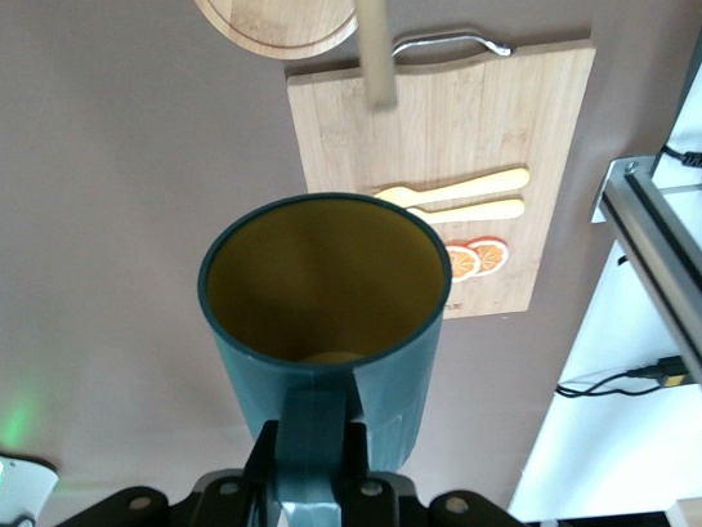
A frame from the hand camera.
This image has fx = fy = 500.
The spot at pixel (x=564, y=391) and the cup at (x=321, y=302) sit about 726 millimeters from each other.
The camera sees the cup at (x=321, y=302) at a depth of 210 millimeters.
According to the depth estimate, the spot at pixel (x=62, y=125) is 424 millimeters from the camera.
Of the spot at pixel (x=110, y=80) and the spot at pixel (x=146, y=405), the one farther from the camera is the spot at pixel (x=146, y=405).
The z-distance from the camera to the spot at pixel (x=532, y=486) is 1150 millimeters.
